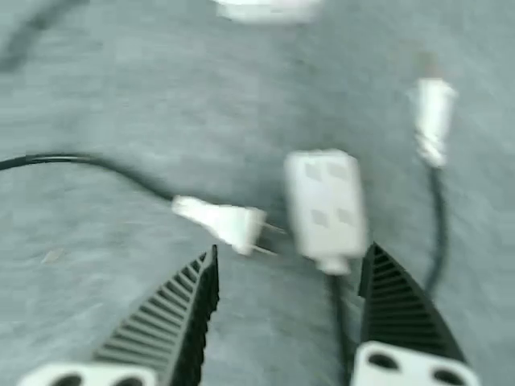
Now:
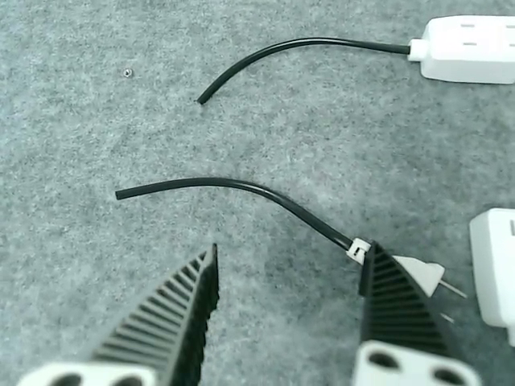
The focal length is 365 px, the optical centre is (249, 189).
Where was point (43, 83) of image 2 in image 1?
out of view
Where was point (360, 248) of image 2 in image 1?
[189, 205]
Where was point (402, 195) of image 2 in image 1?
[232, 144]
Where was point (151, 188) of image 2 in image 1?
out of view
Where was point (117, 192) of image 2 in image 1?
out of view
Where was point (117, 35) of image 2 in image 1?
out of view
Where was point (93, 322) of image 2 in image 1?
out of view
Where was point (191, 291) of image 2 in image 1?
on the gripper
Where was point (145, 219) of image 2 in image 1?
out of view
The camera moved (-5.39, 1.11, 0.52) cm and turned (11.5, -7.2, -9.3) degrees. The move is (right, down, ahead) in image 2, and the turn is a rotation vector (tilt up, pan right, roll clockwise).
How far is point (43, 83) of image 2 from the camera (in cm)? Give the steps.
Match in image 1: out of view, so can't triangulate
Depth by eye ≈ 19.4 cm
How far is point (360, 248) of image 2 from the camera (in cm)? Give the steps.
Match in image 1: (189, 205)
Lens distortion: small
Without the rotation = (189, 205) rotated by (-11.5, 7.2, 9.3) degrees = (227, 273)
Shift in x = 227 - 360 = -133 px
Pixels from centre = 227 - 249 = -22 px
Depth = (focal length · move right - pixels from centre · move ahead) / shift = (365 · (-5.39) - (-22) · 0.52) / (-133) = (-1967.35 - (-11.44)) / (-133) = -1955.91 / (-133) = 14.7 cm
